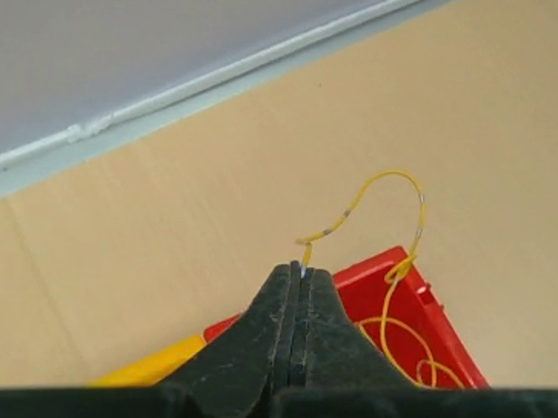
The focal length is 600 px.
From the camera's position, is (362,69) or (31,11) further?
(362,69)

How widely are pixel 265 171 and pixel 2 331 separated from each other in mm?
206

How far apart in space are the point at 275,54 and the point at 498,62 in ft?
0.65

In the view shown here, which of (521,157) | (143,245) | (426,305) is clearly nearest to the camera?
(426,305)

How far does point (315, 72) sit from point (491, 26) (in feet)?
0.58

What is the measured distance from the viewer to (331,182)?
0.45 m

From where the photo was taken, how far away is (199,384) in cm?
7.8

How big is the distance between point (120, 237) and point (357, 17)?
28.8 cm

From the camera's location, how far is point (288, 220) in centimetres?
43.5

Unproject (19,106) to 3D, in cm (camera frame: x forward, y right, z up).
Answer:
(43.9, -18.2, 7.2)

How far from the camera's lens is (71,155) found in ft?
1.54

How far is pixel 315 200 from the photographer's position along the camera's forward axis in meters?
0.44

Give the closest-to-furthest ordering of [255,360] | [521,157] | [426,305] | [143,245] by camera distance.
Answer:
[255,360] → [426,305] → [143,245] → [521,157]

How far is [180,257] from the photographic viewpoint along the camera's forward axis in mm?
420

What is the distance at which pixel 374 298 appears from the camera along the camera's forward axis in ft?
1.11

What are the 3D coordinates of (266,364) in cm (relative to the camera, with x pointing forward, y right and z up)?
(8.7, -0.2, -2.2)

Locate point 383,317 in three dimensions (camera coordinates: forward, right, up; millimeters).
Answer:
(333, 59, -61)

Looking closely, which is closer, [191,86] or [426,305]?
[426,305]

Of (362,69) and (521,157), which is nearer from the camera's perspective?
(521,157)

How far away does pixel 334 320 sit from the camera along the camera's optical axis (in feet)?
0.34

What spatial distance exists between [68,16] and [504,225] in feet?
1.10

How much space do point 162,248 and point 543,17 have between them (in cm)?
40.9

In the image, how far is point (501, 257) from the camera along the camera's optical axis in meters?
0.42
